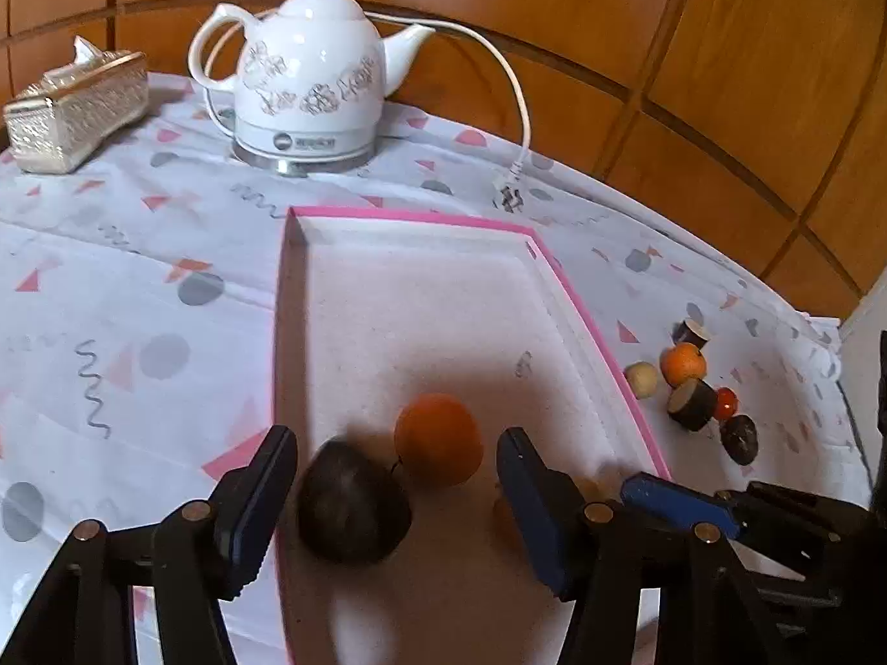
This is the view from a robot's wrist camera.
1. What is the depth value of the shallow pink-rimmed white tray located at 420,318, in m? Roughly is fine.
The shallow pink-rimmed white tray located at 420,318 is at a depth of 0.24m.
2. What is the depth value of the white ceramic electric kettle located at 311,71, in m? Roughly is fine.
The white ceramic electric kettle located at 311,71 is at a depth of 0.27m.
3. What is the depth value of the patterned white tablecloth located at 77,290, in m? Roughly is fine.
The patterned white tablecloth located at 77,290 is at a depth of 0.20m.
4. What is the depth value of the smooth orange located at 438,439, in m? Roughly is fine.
The smooth orange located at 438,439 is at a depth of 0.15m.
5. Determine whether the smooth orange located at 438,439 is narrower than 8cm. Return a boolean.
true
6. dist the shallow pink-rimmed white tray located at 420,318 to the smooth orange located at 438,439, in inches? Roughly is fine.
A straight line from the shallow pink-rimmed white tray located at 420,318 to the smooth orange located at 438,439 would be 4in long.
